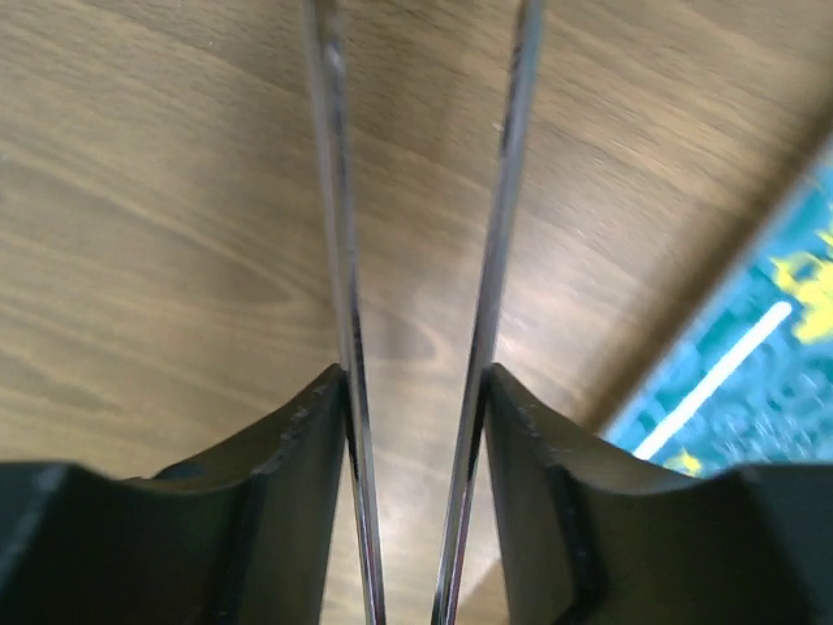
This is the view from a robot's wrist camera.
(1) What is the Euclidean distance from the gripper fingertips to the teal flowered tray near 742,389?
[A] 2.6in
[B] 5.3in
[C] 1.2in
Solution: B
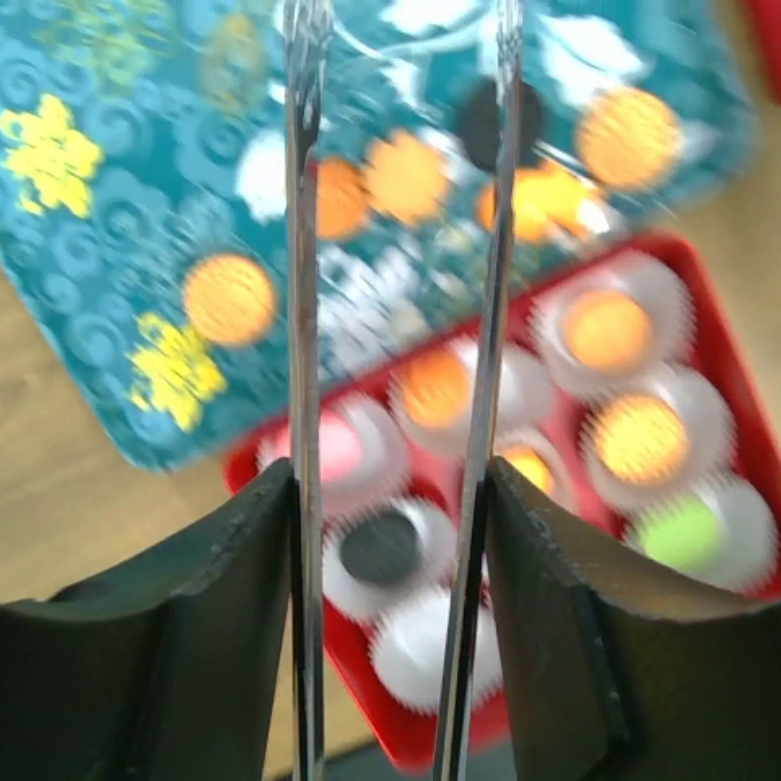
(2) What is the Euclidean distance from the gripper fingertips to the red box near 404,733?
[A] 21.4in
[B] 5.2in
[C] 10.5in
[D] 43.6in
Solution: C
